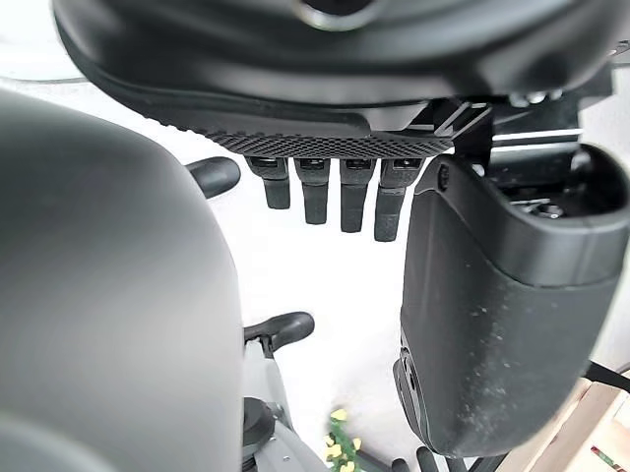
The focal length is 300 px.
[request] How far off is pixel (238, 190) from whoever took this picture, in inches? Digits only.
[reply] 23.5
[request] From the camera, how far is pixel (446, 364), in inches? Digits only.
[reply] 3.0
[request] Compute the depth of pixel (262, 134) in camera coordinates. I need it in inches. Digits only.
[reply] 2.7
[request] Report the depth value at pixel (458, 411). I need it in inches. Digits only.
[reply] 2.9
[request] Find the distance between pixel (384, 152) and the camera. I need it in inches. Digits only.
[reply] 3.3
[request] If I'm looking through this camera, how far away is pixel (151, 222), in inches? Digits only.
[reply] 5.6
